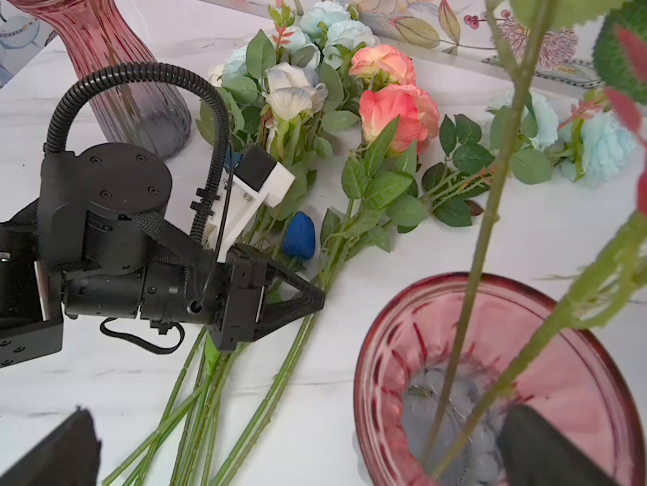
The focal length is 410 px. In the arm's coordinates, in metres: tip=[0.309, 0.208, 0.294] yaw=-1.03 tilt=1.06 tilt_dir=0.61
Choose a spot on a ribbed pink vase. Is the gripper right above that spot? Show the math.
Ribbed pink vase: pixel (141, 113)
Spot straight below the gripper: (344, 483)
Gap right in the picture ≈ -0.207 m
Gap up in the picture ≈ 0.328 m
Picture right, in the arm's axes = (cos(yaw), sin(yaw)) = (cos(-1.03), sin(-1.03)) = (0.515, -0.857)
Picture up, in the arm's axes = (-sin(yaw), cos(yaw)) = (0.857, 0.515)
Move = gap right · picture right + gap up · picture up = -0.207 · (0.515, -0.857) + 0.328 · (0.857, 0.515) = (0.174, 0.346) m
Goal = tip + move = (0.309, 0.208) + (0.174, 0.346) = (0.483, 0.554) m
Distance to move = √(0.174² + 0.346²) = 0.387 m
Lined up (within 0.02 m)? 0.387 ≥ 0.02, so no
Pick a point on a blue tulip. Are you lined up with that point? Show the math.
Blue tulip: pixel (300, 235)
Spot straight below the gripper: (344, 483)
Gap right in the picture ≈ -0.030 m
Gap up in the picture ≈ 0.191 m
Picture right, in the arm's axes = (cos(yaw), sin(yaw)) = (cos(-1.03), sin(-1.03)) = (0.515, -0.857)
Picture up, in the arm's axes = (-sin(yaw), cos(yaw)) = (0.857, 0.515)
Move = gap right · picture right + gap up · picture up = -0.030 · (0.515, -0.857) + 0.191 · (0.857, 0.515) = (0.148, 0.124) m
Goal = tip + move = (0.309, 0.208) + (0.148, 0.124) = (0.457, 0.332) m
Distance to move = √(0.148² + 0.124²) = 0.193 m
Lined up (within 0.02 m)? 0.193 ≥ 0.02, so no
